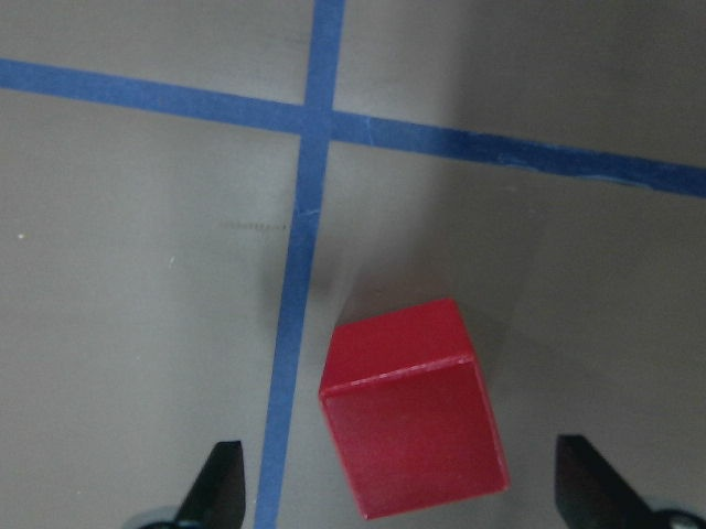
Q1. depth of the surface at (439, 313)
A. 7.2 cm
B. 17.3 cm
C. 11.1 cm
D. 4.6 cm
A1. B. 17.3 cm

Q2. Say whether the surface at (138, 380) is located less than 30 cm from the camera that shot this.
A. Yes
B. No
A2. A. Yes

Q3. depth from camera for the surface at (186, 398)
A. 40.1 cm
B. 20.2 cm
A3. B. 20.2 cm

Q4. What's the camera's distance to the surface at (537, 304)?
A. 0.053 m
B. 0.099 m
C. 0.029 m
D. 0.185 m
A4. D. 0.185 m

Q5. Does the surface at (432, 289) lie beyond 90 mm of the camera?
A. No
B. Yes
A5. B. Yes

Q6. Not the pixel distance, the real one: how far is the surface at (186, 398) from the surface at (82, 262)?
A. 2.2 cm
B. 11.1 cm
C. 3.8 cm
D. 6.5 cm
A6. D. 6.5 cm

